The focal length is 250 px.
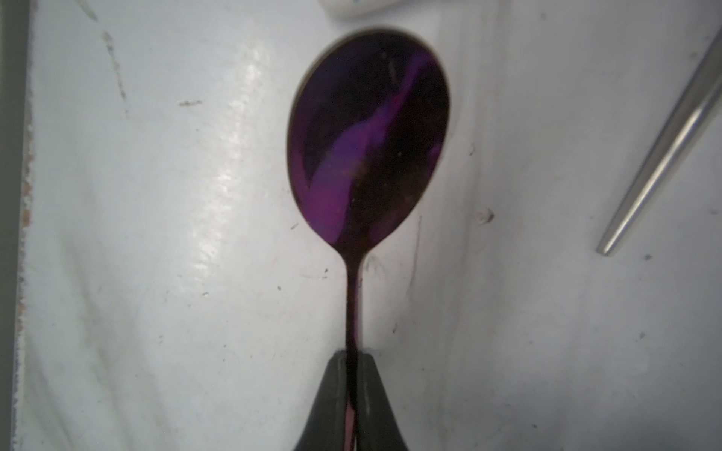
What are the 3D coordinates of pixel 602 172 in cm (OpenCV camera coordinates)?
(7.8, -1.5, 7.8)

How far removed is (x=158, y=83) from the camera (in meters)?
0.07

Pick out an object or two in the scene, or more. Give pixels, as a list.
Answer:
- dark purple spoon (366,136)

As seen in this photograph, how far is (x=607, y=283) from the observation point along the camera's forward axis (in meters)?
0.09

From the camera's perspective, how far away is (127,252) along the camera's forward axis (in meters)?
0.08

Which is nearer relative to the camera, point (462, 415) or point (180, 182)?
point (180, 182)

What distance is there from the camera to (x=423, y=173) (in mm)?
73

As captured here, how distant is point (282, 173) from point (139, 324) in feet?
0.24

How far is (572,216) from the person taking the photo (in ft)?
0.27

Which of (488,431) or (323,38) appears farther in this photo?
(488,431)

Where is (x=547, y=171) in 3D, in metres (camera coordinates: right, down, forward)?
(0.061, -0.015, 0.077)

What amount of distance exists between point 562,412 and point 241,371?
0.427 feet

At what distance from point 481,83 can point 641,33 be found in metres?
0.04

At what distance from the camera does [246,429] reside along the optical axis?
0.10m

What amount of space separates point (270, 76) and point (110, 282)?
0.08 metres

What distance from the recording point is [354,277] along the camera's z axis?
0.09m

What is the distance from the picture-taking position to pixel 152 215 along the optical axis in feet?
0.26
